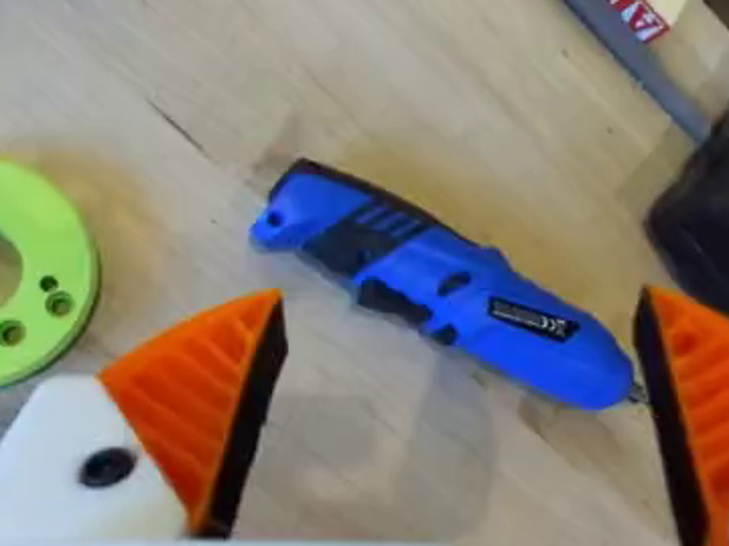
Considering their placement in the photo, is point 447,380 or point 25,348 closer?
point 25,348

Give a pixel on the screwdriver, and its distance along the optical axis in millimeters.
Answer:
(445, 311), 332 millimeters

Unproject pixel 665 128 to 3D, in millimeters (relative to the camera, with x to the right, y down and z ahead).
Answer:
(189, -91, 450)

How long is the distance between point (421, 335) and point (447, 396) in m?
0.033

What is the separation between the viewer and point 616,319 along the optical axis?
0.413m

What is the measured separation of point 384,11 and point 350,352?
0.588ft

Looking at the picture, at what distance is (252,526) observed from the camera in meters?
0.325

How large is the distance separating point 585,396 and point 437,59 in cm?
19.3

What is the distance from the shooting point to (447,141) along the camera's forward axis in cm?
39.0

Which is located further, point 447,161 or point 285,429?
point 447,161

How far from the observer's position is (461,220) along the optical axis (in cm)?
38.5

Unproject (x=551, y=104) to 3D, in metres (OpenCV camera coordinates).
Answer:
(0.108, -0.098, 0.419)

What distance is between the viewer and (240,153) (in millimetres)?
348

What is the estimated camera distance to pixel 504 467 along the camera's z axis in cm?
37.3

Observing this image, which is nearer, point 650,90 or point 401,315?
point 401,315

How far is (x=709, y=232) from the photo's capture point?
15.29 inches

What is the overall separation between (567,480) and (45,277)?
0.267 meters

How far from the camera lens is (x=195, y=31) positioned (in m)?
0.349
